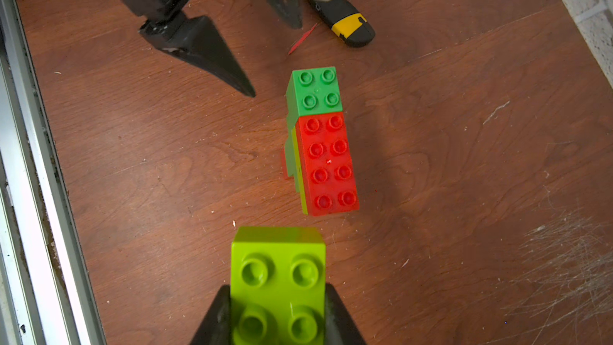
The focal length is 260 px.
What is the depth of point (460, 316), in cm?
29.7
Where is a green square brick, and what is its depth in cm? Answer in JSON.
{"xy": [279, 257], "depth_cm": 8.4}
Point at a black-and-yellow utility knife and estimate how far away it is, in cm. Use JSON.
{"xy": [338, 13], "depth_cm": 32.2}
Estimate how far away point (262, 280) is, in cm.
8.2
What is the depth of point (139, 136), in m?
0.296
